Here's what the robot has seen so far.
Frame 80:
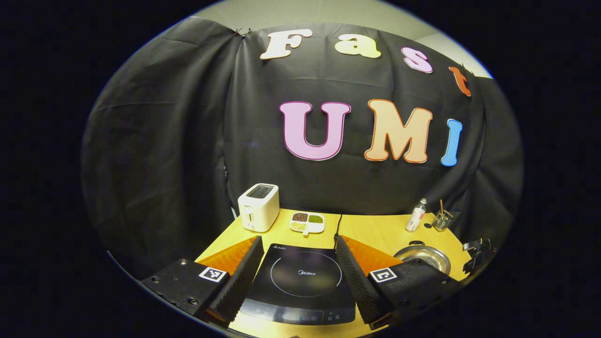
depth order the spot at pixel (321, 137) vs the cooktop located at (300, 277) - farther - The spot at pixel (321, 137).
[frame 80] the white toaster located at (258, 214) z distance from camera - 530mm.
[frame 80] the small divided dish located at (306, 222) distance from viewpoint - 648mm.
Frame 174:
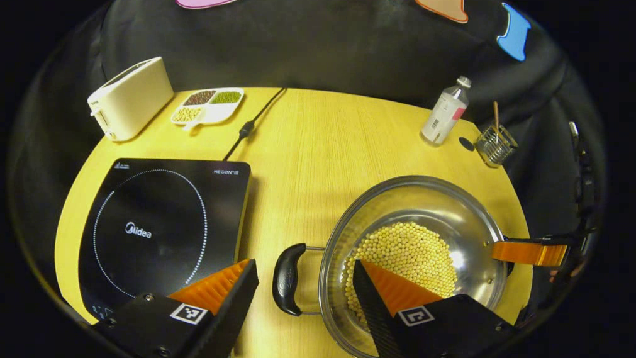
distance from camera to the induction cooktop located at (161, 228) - 177mm.
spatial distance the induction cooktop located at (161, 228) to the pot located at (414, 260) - 320mm.
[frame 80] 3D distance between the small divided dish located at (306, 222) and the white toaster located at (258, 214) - 235mm.
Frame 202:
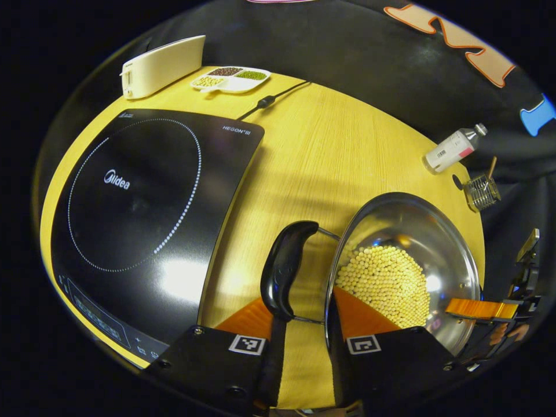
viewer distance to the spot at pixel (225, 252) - 189mm.
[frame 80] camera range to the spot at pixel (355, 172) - 644mm.
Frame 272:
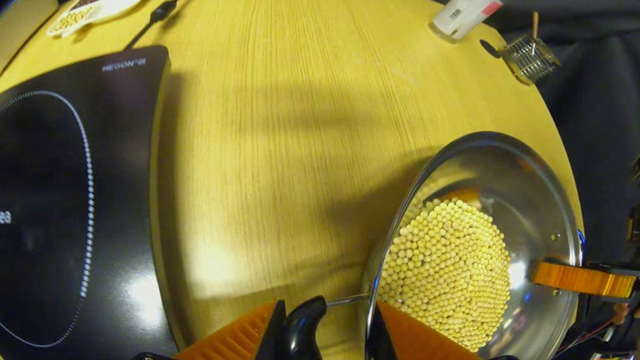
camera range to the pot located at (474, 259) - 186mm.
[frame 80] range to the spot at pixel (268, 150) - 716mm.
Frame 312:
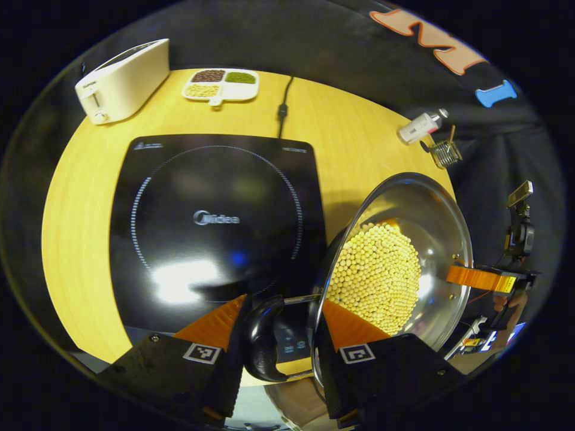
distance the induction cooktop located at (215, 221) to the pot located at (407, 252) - 239mm.
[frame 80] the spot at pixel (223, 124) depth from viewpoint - 727mm.
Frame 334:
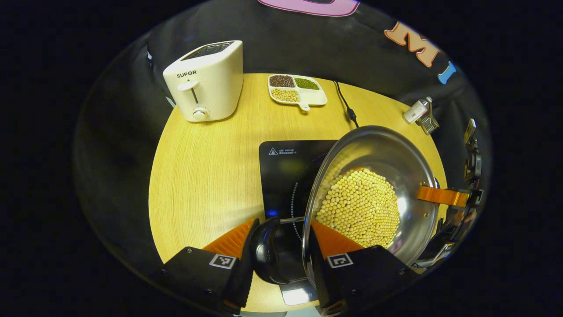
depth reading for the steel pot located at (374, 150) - 175mm.
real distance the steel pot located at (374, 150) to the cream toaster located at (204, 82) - 282mm.
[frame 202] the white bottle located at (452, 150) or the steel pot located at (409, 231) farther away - The white bottle.
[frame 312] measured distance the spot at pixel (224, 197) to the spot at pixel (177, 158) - 85mm.
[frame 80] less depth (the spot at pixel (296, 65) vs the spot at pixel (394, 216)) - The spot at pixel (296, 65).
